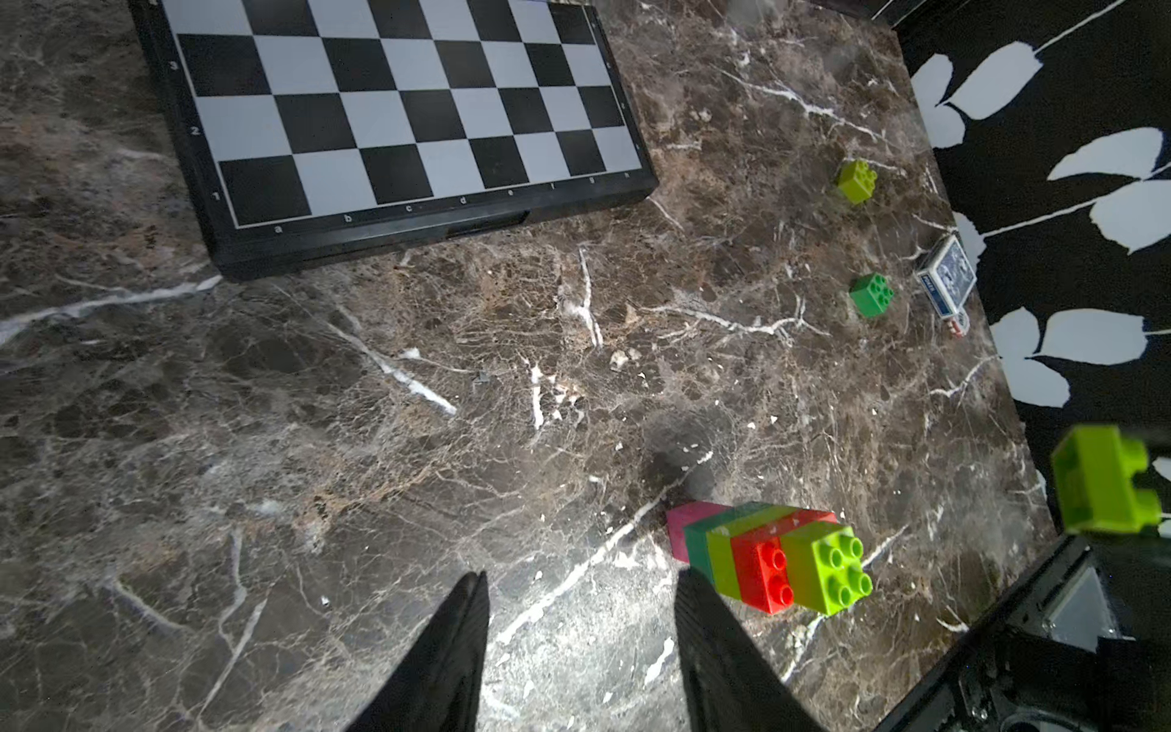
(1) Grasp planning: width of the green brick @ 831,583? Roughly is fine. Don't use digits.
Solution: four centimetres
